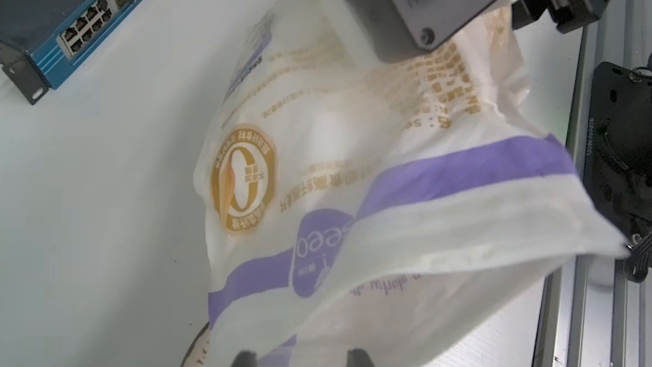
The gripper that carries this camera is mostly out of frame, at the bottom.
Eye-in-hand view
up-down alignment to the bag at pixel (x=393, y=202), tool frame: Up: 29mm
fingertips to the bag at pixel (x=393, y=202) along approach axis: 24mm
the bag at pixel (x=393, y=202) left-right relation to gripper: Right
